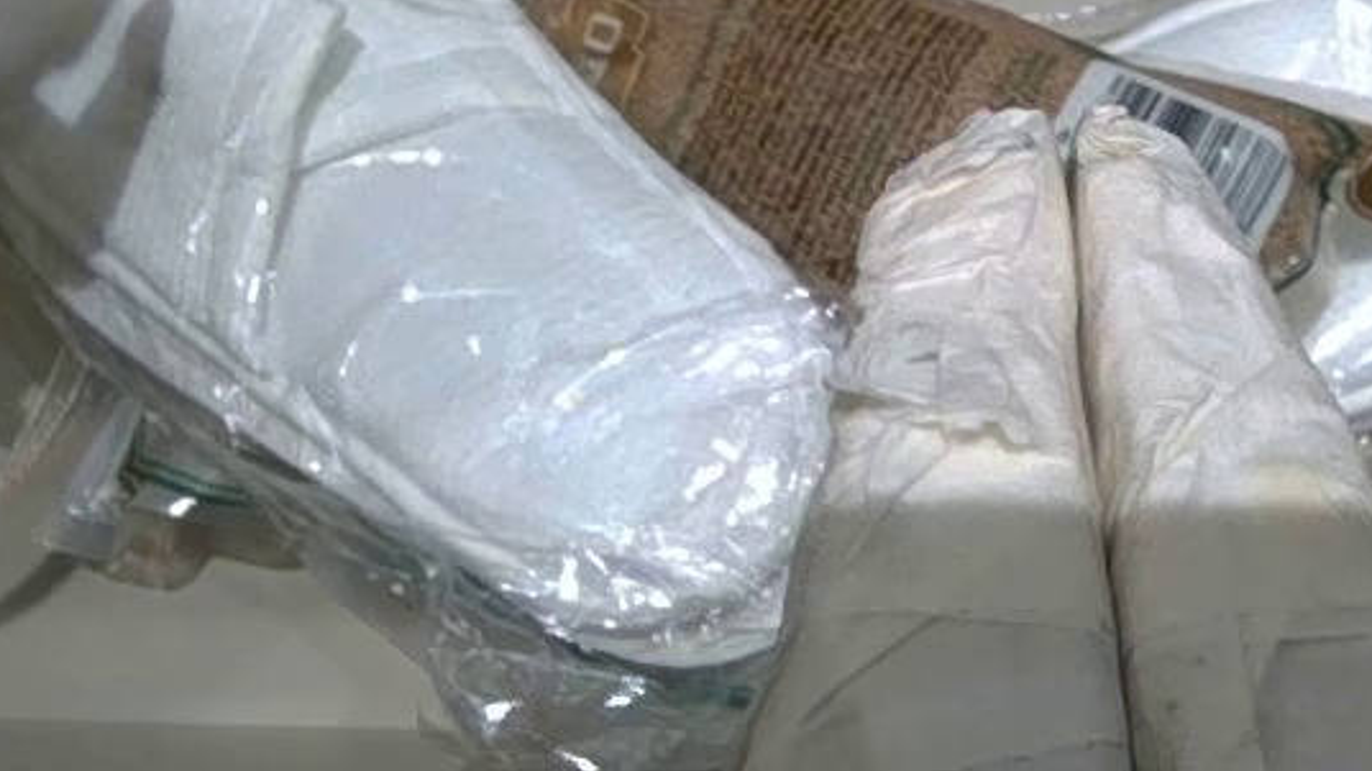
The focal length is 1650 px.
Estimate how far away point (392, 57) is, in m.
0.321
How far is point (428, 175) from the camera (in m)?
0.313
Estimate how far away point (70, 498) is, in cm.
39.0
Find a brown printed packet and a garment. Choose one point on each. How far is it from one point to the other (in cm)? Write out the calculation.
Brown printed packet: pixel (792, 70), depth ≈ 33.6 cm
Garment: pixel (336, 211), depth ≈ 31.4 cm
Gap in the image plane ≈ 9.0 cm
Depth gap = 33.6 - 31.4 = 2.2 cm
Distance = sqrt(gap in the image plane^2 + depth gap^2) = sqrt(9.0^2 + 2.2^2) = 9.3 cm
